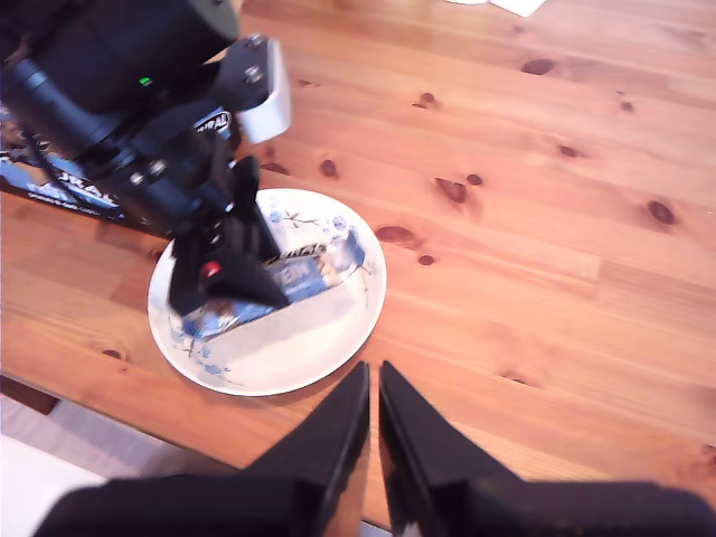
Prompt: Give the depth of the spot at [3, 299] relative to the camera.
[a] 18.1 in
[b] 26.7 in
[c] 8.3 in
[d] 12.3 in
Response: [a] 18.1 in

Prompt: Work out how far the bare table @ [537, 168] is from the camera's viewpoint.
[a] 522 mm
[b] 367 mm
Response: [a] 522 mm

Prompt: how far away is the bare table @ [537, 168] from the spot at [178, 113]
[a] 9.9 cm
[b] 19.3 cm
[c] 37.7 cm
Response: [c] 37.7 cm

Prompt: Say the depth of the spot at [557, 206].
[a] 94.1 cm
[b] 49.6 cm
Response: [b] 49.6 cm

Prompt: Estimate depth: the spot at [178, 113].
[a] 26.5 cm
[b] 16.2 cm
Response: [a] 26.5 cm

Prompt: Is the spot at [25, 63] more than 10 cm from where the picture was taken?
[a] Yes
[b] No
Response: [a] Yes

